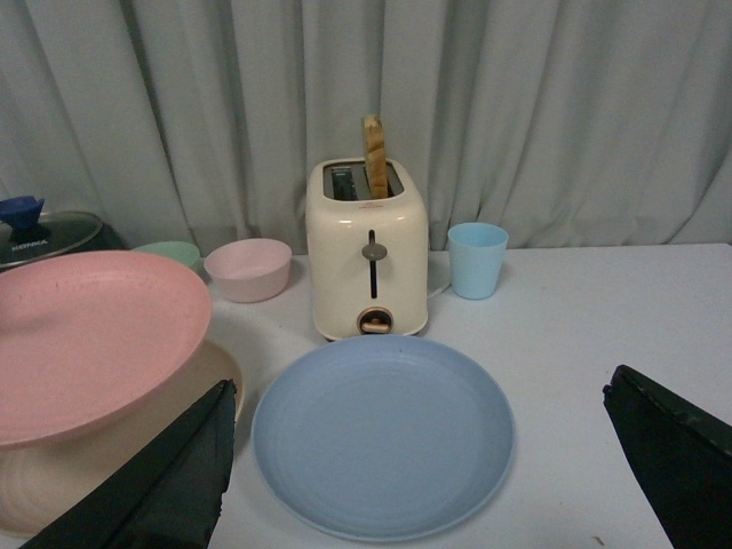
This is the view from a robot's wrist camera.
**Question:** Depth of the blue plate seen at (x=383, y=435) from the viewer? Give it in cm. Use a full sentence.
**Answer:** The blue plate seen at (x=383, y=435) sits 40.7 centimetres from the camera.

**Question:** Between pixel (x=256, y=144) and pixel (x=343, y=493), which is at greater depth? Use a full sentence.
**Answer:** Out of pixel (x=256, y=144) and pixel (x=343, y=493), the one further from the camera is pixel (x=256, y=144).

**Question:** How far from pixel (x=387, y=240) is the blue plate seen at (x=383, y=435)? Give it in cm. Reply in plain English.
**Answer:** Straight-line distance, the blue plate seen at (x=383, y=435) to pixel (x=387, y=240): 18.4 centimetres.

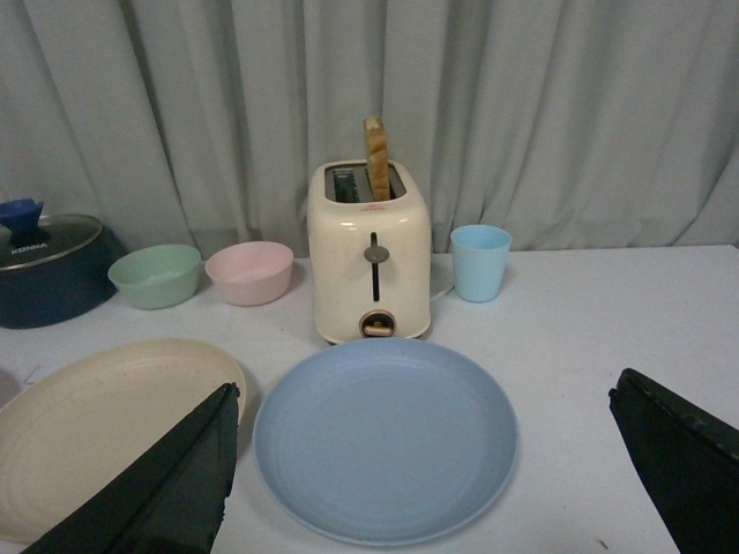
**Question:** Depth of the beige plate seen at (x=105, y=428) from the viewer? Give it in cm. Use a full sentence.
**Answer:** The beige plate seen at (x=105, y=428) sits 42.7 centimetres from the camera.

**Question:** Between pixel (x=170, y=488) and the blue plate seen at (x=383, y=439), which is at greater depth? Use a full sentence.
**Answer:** Out of pixel (x=170, y=488) and the blue plate seen at (x=383, y=439), the one further from the camera is the blue plate seen at (x=383, y=439).

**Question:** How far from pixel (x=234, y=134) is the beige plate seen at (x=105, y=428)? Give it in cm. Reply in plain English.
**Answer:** Straight-line distance, the beige plate seen at (x=105, y=428) to pixel (x=234, y=134): 38.0 centimetres.

